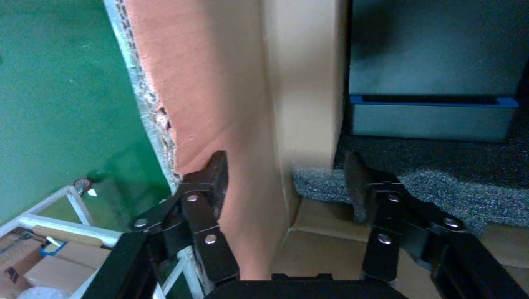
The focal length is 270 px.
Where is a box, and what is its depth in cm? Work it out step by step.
Pixel: (80, 253)
Opposite edges: (79, 264), (84, 244)
Span in the image = √((84 - 79)² + (264 - 244)²) = 21 px
Actual span ≈ 7.8 cm
Depth = focal length × actual span / span in the image = 270 × 7.8 / 21 = 100.3 cm
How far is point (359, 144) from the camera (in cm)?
29.8
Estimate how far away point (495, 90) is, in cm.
26.7
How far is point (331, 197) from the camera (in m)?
0.315
